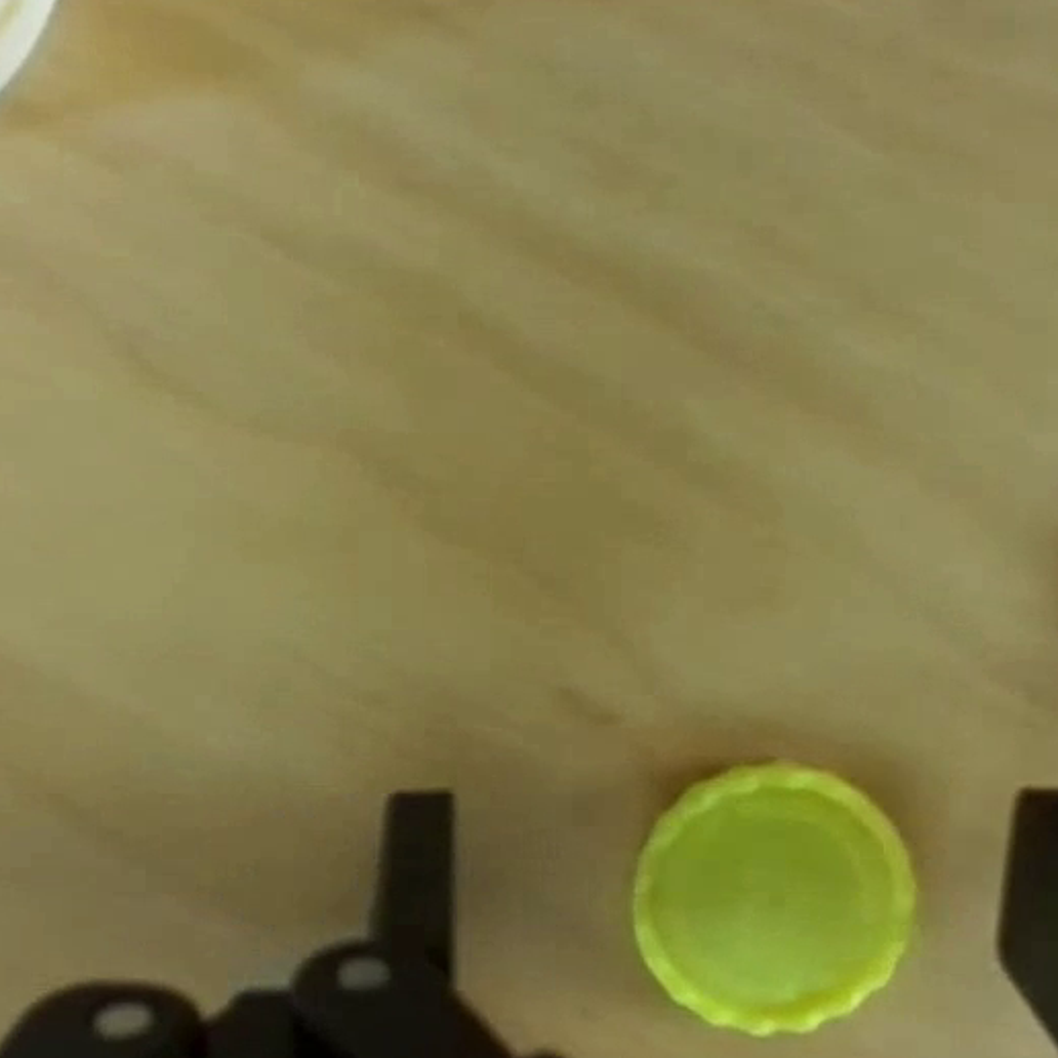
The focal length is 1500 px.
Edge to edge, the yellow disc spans 3 cm.
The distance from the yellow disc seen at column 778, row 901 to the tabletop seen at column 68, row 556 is 9 cm.
